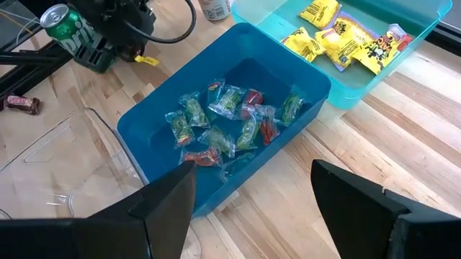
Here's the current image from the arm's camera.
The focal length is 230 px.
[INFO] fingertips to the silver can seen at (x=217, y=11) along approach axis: 16.0 in.
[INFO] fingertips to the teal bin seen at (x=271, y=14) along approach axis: 15.8 in.
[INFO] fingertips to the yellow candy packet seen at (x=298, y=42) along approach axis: 12.4 in.
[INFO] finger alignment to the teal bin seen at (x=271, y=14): Right 2.3 in, up 4.1 in.
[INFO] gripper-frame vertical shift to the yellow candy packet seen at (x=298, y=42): Up 2.2 in.
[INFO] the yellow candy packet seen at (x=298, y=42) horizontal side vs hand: Right.
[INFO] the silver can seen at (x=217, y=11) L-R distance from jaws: Left 1.8 in.
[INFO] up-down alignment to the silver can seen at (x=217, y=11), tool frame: Up 4.4 in.
